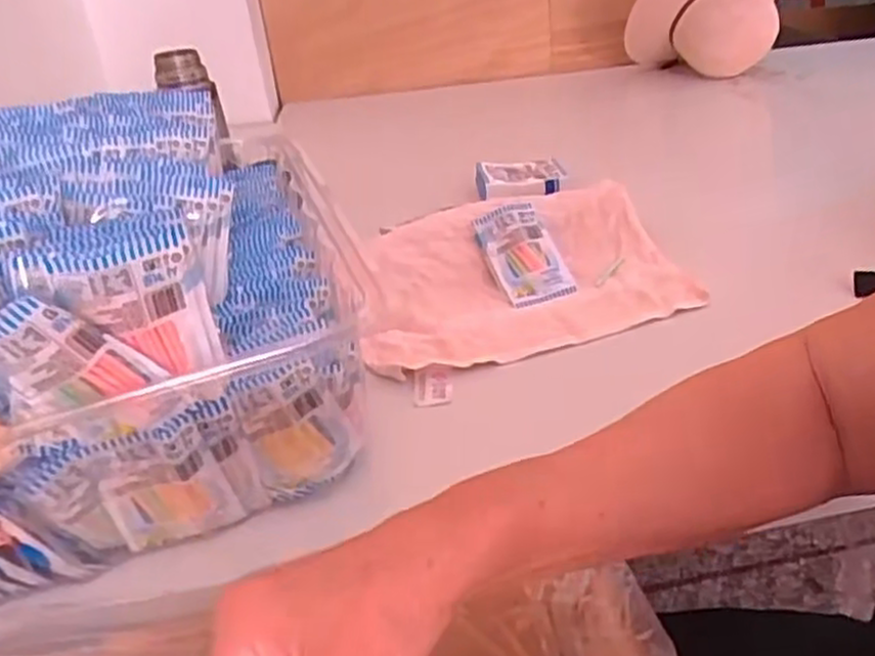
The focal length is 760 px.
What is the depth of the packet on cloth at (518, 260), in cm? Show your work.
Opposite edges: (496, 207), (546, 302)
Actual size: about 10.2 cm
Size in the image = sqrt((546 - 496)^2 + (302 - 207)^2) = 107 px
Depth = focal length * actual size / size in the image = 760 * 10.2 / 107 = 72.4 cm
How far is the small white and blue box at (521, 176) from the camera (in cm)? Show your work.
Opposite edges: (475, 181), (566, 176)
Actual size: about 11.5 cm
Size in the image = sqrt((566 - 475)^2 + (181 - 176)^2) = 91 px
Depth = focal length * actual size / size in the image = 760 * 11.5 / 91 = 96.0 cm
